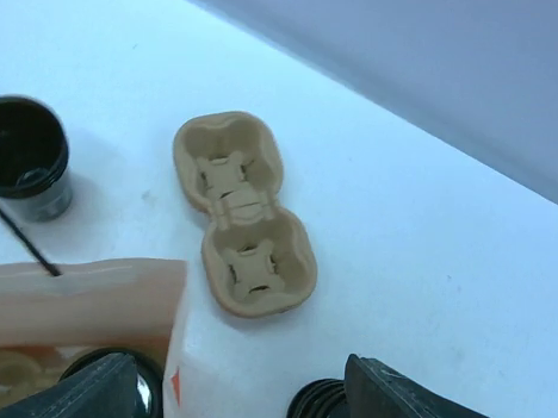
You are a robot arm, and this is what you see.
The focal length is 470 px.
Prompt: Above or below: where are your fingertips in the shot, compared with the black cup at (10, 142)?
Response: Below

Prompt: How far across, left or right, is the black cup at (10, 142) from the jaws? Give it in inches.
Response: Left by 8.4 in

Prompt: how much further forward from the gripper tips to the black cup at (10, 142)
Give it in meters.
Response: 0.296 m

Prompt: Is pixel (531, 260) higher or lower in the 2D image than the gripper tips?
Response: Higher

